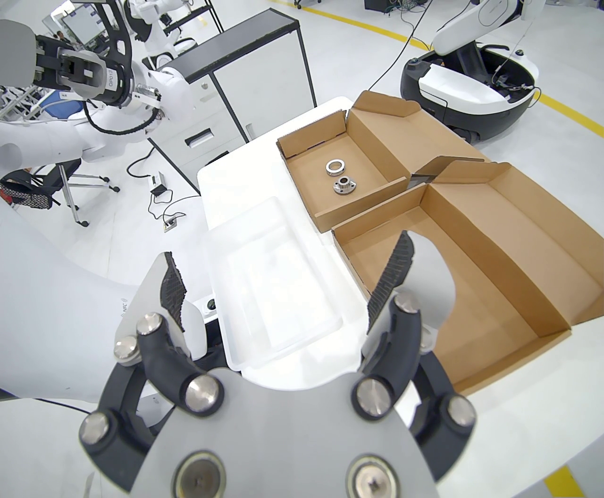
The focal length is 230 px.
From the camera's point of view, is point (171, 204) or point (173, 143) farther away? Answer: point (171, 204)
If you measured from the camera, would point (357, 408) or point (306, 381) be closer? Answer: point (357, 408)
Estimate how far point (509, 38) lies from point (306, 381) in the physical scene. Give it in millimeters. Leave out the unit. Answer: 2199
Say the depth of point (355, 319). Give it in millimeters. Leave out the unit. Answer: 421
